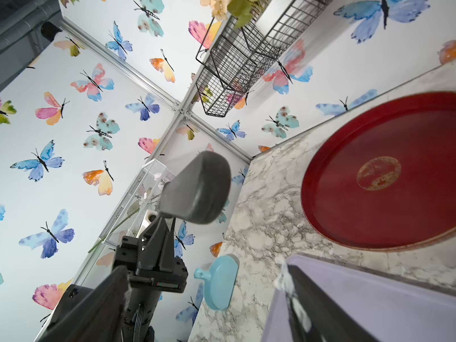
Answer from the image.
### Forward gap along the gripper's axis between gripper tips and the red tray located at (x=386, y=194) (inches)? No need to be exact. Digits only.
9

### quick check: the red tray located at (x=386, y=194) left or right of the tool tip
right

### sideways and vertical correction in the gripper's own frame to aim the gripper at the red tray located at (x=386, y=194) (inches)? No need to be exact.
13 right, 4 down

